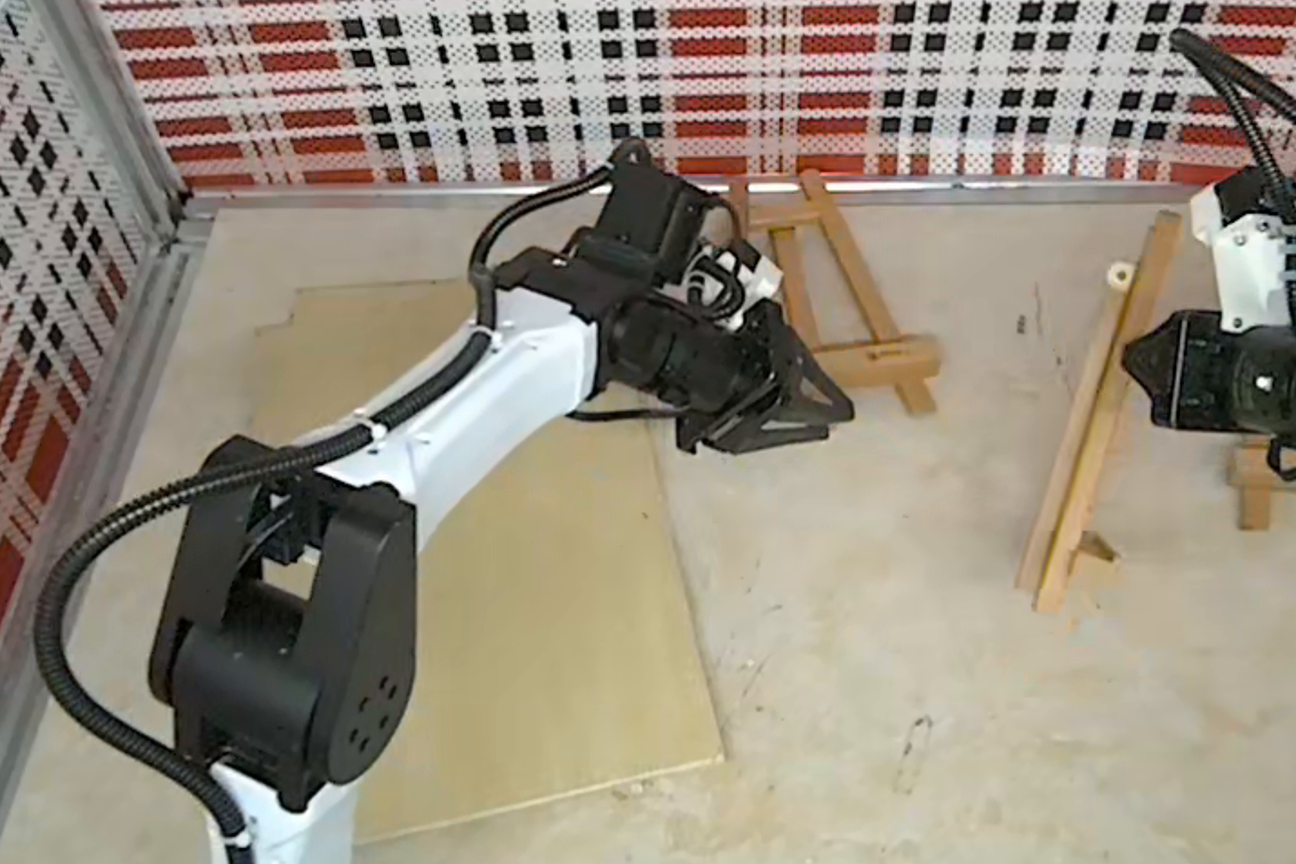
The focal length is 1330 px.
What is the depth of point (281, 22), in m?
1.128
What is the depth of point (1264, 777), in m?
0.903
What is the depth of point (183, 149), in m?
1.228
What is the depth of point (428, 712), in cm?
89.8
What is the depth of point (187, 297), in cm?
117.9
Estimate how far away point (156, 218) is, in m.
1.250
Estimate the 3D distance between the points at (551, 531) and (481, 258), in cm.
28.5
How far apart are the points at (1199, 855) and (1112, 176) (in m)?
0.641
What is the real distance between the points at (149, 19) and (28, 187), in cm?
17.4
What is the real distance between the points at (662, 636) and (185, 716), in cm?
42.3
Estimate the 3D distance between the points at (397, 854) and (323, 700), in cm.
37.9
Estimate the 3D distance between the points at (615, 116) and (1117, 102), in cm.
46.6
